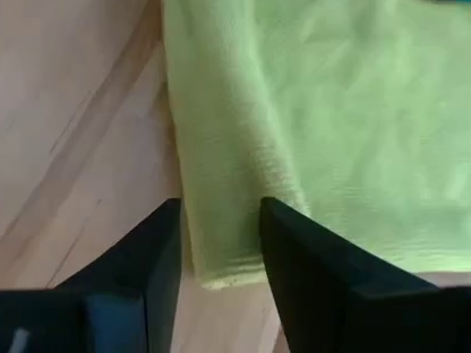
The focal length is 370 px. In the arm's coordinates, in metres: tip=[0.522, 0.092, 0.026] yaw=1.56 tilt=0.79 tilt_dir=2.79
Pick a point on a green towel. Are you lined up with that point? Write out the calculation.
Green towel: at (349, 111)
Spot straight below the gripper: (211, 218)
Offset right in the picture ~ 0.067 m
Offset up in the picture ~ 0.052 m
Picture right, in the arm's axes = (cos(yaw), sin(yaw)) = (cos(1.56), sin(1.56)) = (0.011, 1.000)
Picture up, in the arm's axes = (-sin(yaw), cos(yaw)) = (-1.000, 0.011)
Move = offset right * picture right + offset up * picture up = 0.067 * (0.011, 1.000) + 0.052 * (-1.000, 0.011) = (-0.051, 0.068) m
New position = tip + move = (0.522, 0.092) + (-0.051, 0.068) = (0.471, 0.160) m
Length of the move = sqrt((-0.051)**2 + 0.068**2) = 0.085 m
Lined up (within 0.02 m)? 0.085 >= 0.02, so no
